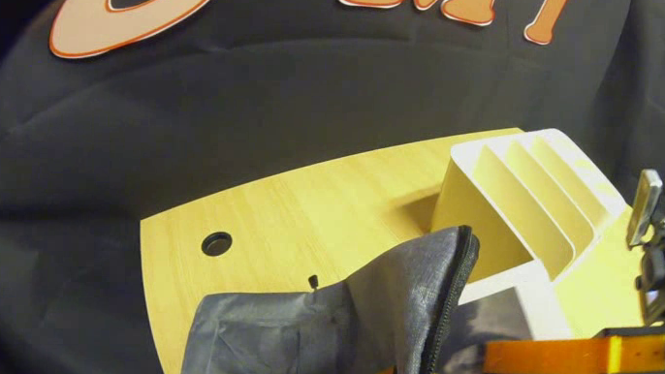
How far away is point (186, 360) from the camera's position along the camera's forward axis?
0.924 feet

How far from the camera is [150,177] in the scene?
0.50 meters

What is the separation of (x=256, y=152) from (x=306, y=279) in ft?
0.98

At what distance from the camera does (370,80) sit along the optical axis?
582 millimetres

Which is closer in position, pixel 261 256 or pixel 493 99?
pixel 261 256

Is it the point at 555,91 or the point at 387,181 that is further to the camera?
the point at 555,91

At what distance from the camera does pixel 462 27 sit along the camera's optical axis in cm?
53.8

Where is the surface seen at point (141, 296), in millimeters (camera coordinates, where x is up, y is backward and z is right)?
(-184, -440, -349)

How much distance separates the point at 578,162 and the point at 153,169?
0.77 metres

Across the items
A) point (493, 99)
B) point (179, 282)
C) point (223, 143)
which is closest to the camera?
point (179, 282)

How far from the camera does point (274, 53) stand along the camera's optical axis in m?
0.46

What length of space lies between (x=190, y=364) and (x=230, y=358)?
0.05 meters

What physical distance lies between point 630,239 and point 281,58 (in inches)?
23.61

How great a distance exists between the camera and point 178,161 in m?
0.51

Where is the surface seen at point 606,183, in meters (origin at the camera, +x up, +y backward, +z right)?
(0.041, -0.418, 0.501)

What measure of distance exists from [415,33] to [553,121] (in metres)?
0.78

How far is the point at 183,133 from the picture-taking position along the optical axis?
0.48 metres

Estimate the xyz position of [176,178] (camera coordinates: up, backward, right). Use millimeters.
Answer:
(32, -537, -294)

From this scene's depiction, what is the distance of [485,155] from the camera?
0.44 metres

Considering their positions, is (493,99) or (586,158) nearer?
(586,158)

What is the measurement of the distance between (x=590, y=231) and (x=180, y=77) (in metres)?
0.67

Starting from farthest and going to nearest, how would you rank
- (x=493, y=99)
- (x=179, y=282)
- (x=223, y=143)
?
(x=493, y=99)
(x=223, y=143)
(x=179, y=282)

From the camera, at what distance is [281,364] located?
0.29 metres
